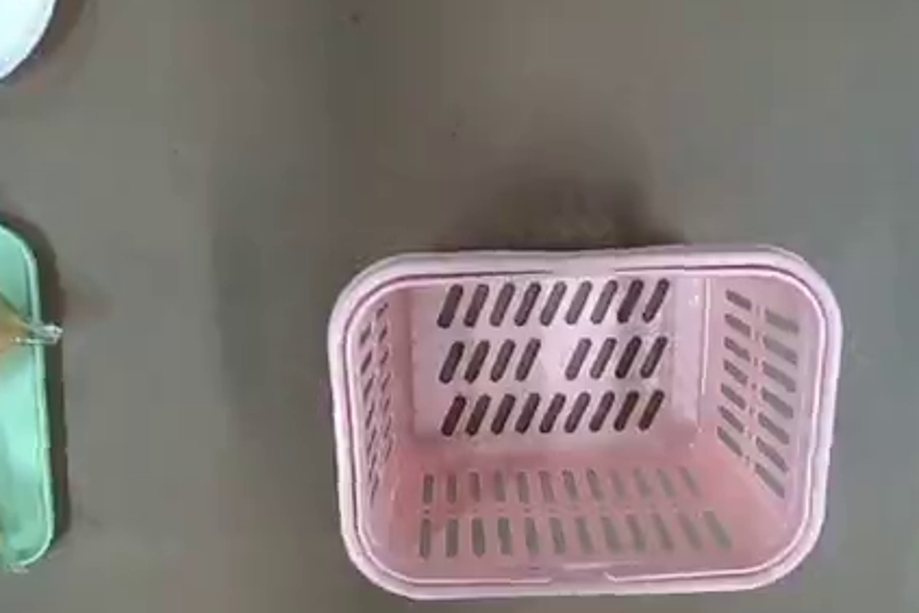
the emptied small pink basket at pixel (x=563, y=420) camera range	61.9 centimeters
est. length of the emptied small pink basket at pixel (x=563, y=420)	27.2 centimeters
